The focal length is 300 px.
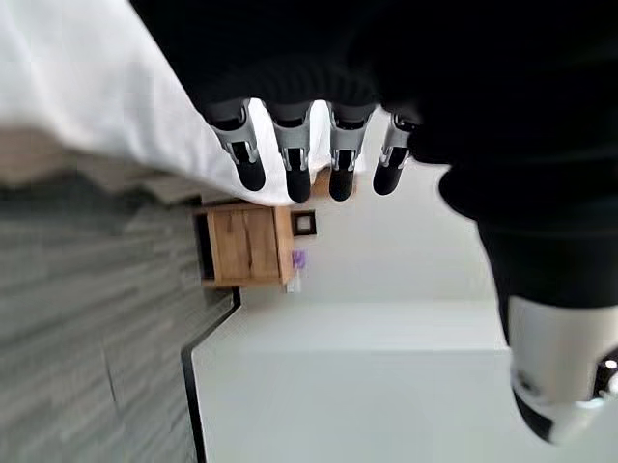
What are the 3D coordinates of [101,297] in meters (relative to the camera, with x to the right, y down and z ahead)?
(-0.612, 0.140, 0.868)

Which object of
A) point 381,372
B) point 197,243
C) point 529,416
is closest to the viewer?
point 529,416

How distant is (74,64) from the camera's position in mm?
214

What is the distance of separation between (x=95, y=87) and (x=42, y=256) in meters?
0.677

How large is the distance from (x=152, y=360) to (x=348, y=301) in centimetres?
96.1

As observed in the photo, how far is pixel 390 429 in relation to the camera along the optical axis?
1.175 m

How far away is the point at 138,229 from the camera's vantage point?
1015mm

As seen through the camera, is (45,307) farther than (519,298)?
Yes

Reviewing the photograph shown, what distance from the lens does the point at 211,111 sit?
3.93 inches

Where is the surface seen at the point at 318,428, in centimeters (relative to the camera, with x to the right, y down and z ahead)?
(1.0, 71.9, 121.1)

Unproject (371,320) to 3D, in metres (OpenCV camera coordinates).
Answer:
(0.258, 0.335, 1.405)

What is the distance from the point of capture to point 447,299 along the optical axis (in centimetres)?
159.0

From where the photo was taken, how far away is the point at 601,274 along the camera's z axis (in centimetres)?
8.8

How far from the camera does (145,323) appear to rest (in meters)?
1.031

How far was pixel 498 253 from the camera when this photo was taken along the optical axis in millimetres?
103

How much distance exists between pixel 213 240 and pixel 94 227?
51.7 centimetres

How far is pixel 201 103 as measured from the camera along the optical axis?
0.279 ft

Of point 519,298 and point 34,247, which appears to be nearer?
point 519,298

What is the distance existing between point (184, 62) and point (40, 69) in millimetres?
209

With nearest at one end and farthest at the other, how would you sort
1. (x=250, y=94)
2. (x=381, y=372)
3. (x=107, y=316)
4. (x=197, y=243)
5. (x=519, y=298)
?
1. (x=250, y=94)
2. (x=519, y=298)
3. (x=107, y=316)
4. (x=381, y=372)
5. (x=197, y=243)

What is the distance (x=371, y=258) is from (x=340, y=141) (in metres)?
1.487

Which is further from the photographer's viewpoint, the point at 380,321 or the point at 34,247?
the point at 380,321

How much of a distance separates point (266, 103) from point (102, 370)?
1044mm
